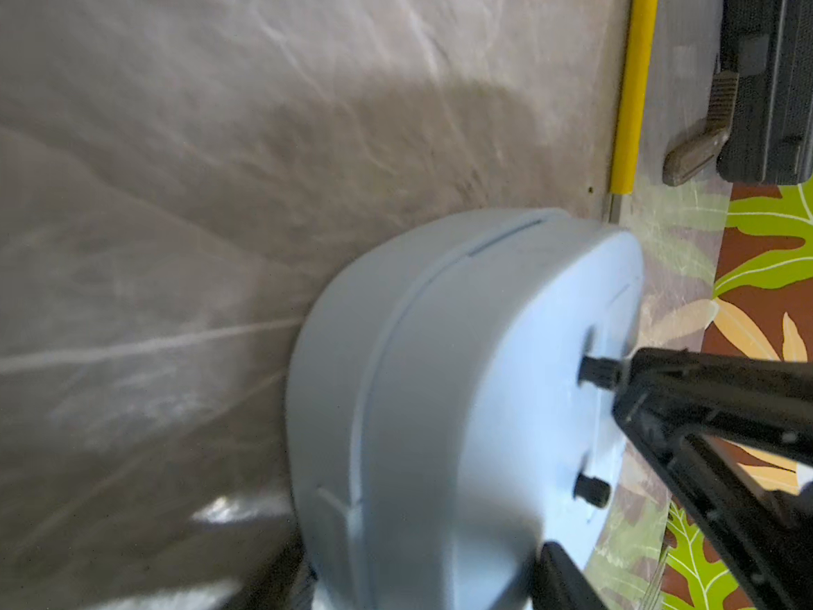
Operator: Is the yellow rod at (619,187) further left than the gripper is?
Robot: no
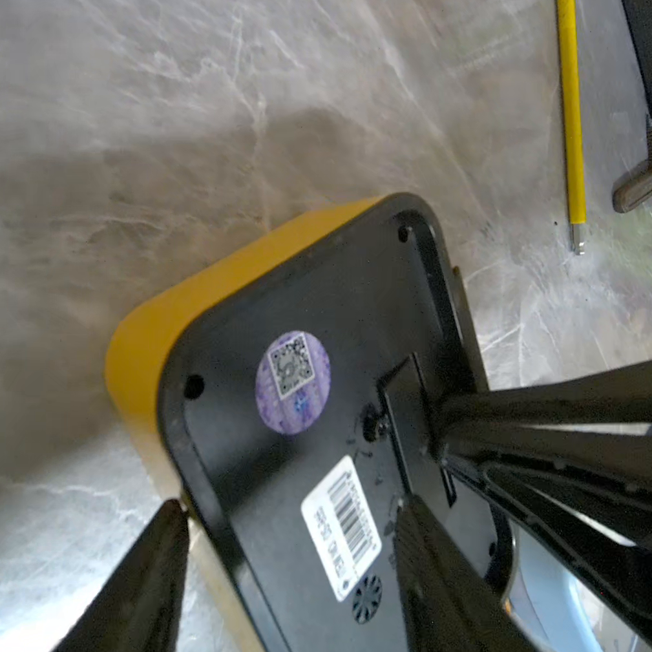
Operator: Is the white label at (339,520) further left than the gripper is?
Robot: no
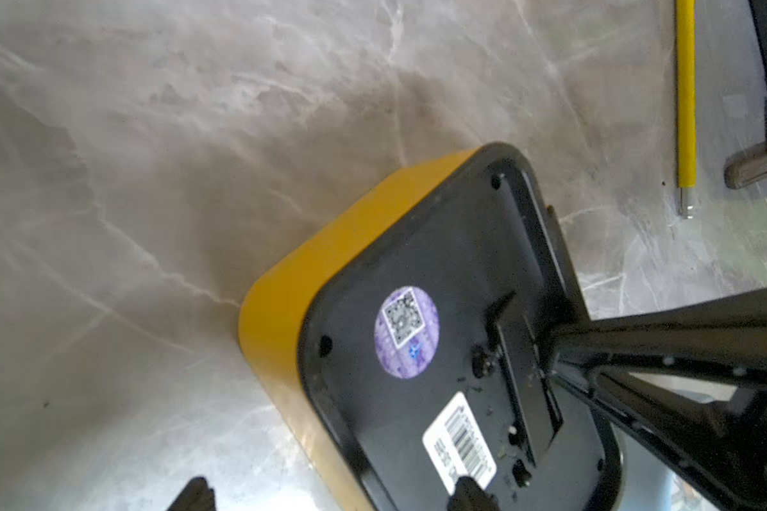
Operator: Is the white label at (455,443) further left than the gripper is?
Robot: no
